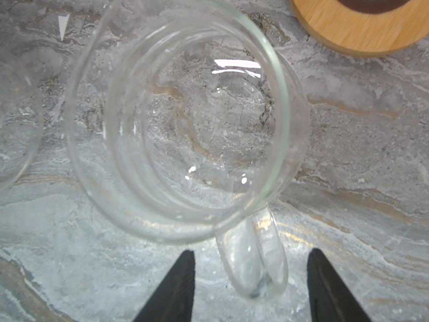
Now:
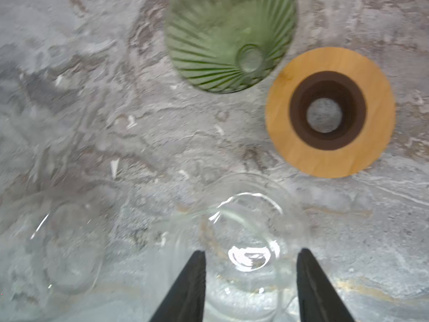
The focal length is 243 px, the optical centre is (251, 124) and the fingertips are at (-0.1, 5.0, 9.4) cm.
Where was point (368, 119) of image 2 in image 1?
out of view
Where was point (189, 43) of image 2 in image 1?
out of view
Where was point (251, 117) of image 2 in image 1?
out of view
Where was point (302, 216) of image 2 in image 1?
[310, 110]
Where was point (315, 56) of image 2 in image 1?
out of view
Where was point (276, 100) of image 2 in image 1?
out of view
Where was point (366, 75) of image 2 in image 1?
out of view
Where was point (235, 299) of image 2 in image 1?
[212, 201]
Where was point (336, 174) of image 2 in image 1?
[373, 47]
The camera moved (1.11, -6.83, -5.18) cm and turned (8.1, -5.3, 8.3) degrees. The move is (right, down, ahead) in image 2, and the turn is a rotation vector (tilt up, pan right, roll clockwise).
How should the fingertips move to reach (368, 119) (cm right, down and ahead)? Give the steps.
Same point in image 1: out of view, so can't triangulate
Depth by eye ≈ 18.7 cm
Right of the camera = (x - centre x) * depth / focal length = (368 - 251) * 18.7 / 243 = 9.0 cm
Down from the camera = (y - centre y) * depth / focal length = (119 - 124) * 18.7 / 243 = -0.4 cm
Offset = (right, down, depth) - fingertips = (9.0, -0.4, 18.7) - (-0.1, 5.0, 9.4) = (9.1, -5.4, 9.3) cm
Is that point where the fingertips would close? no
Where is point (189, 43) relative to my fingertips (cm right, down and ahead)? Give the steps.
Same point in image 1: out of view, so can't triangulate
Depth by eye ≈ 18.7 cm
Right of the camera ≈ -4.7 cm
Down from the camera ≈ -5.9 cm
Offset = (right, down, depth) - fingertips = (-4.7, -5.9, 18.7) - (-0.1, 5.0, 9.4) = (-4.6, -10.9, 9.3) cm
Is that point where the fingertips would close? no
